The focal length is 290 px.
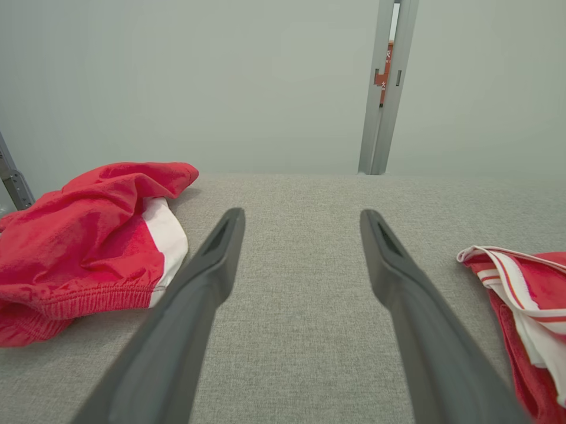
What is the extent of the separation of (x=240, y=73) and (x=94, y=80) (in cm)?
35.2

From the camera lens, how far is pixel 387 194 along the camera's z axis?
1.311ft

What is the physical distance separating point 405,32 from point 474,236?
509mm

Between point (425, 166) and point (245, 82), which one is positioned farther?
point (425, 166)

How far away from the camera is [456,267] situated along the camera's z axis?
0.272 m

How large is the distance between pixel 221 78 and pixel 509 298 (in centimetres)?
66.6

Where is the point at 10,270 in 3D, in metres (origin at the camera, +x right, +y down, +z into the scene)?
(-0.175, 0.038, 0.184)

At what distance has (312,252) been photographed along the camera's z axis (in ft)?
0.958

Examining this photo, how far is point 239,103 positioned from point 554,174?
88.2 centimetres

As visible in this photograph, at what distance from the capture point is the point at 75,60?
646 millimetres

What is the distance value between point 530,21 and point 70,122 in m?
1.105

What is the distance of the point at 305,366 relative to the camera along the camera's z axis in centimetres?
20.2

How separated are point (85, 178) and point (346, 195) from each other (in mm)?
304

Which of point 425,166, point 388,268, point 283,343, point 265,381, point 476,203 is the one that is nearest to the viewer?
point 388,268

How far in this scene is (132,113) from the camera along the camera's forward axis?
2.326 ft

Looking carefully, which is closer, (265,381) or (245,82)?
(265,381)

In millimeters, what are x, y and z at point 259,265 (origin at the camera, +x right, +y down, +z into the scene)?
(-22, 51, 278)

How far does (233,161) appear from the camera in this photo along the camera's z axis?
770 mm

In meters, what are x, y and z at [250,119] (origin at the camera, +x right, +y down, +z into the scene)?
(-0.081, -0.230, 0.709)

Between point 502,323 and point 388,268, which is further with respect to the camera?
point 502,323

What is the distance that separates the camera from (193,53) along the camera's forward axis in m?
0.633

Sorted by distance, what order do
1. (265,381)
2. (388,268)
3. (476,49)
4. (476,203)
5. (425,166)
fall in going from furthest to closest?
(425,166) > (476,49) > (476,203) > (265,381) > (388,268)

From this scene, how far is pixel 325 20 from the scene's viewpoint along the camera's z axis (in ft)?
1.939
